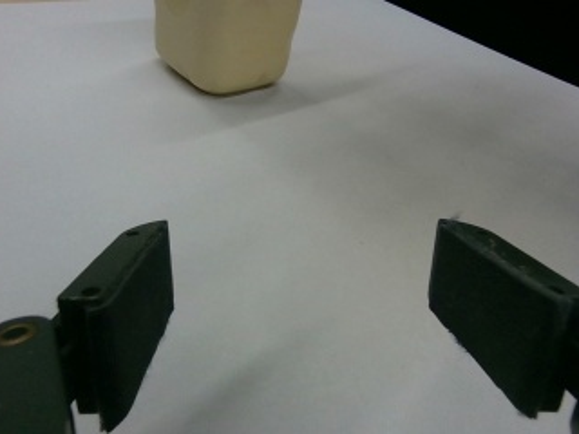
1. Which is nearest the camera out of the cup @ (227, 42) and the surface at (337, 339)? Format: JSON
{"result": "surface at (337, 339)"}
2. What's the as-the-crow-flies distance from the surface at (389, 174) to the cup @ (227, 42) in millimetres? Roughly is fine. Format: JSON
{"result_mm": 135}
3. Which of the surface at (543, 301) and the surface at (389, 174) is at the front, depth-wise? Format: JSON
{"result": "surface at (543, 301)"}
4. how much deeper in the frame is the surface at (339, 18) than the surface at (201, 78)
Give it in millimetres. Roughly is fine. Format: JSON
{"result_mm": 233}
